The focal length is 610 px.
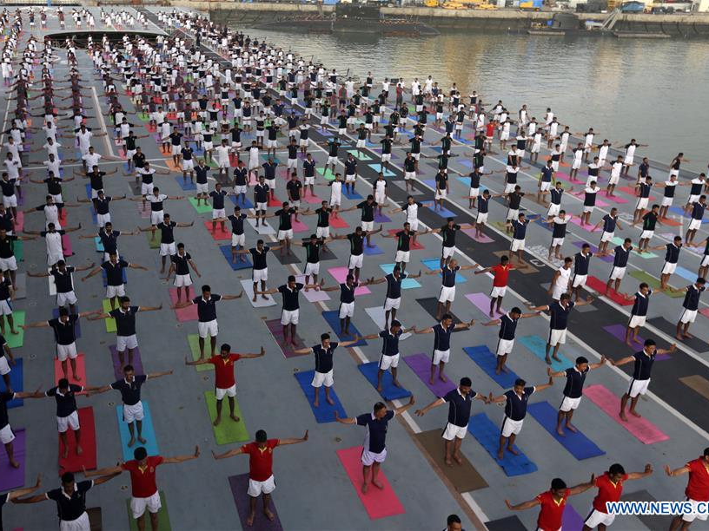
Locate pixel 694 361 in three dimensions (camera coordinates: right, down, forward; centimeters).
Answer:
(911, 257, 1624)

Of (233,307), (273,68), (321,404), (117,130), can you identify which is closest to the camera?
(321,404)

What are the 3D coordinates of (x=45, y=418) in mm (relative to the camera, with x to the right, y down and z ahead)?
(-6581, 3268, 12862)

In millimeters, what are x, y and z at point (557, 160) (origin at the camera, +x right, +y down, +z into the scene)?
(9133, -4752, 27274)

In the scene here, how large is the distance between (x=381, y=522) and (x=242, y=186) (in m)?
16.3

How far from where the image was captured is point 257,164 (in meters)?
28.8

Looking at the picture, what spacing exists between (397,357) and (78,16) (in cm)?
7950

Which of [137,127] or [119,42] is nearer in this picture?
[137,127]

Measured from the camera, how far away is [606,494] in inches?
383

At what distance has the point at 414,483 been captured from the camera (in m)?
11.7

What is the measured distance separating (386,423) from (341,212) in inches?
561

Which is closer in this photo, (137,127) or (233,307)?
(233,307)

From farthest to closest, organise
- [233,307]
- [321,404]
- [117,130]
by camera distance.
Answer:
[117,130] > [233,307] > [321,404]

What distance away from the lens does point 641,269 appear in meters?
21.4

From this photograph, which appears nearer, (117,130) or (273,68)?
(117,130)

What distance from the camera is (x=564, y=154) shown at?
1337 inches

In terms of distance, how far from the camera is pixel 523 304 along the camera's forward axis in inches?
733

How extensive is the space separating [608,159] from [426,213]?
627 inches

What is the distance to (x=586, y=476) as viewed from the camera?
39.9 ft

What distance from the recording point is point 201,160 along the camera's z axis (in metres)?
30.6

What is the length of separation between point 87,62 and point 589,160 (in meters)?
46.7

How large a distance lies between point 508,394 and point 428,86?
39.1m

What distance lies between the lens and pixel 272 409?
13.6 meters
